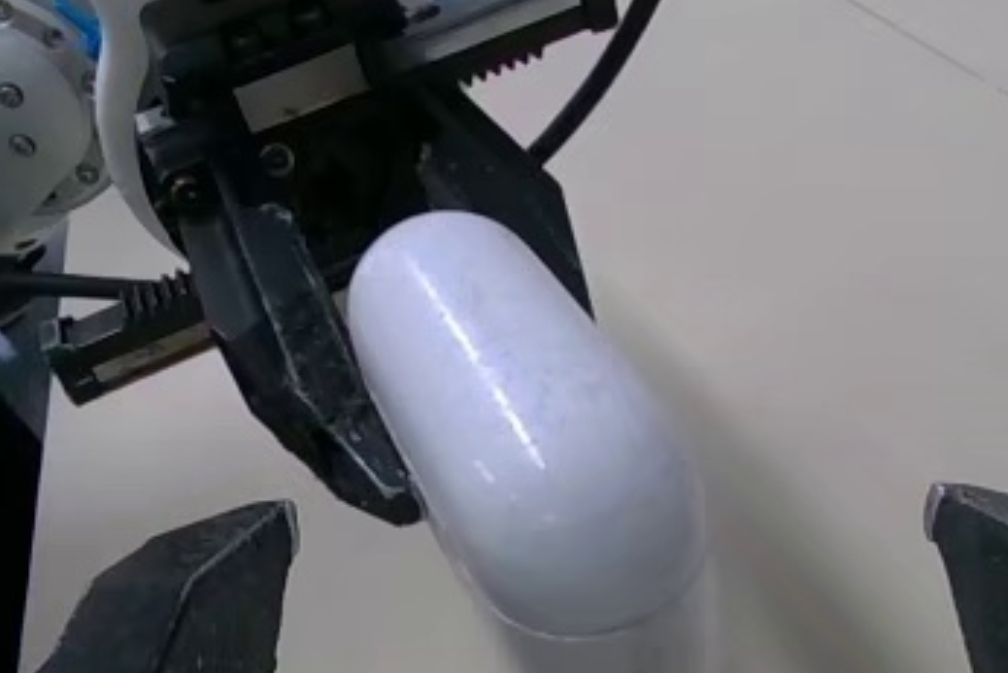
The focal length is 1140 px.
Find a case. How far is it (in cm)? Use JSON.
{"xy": [537, 476], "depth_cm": 8.8}
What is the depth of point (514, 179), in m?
0.167
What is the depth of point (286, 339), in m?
0.139
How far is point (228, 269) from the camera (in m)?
0.158
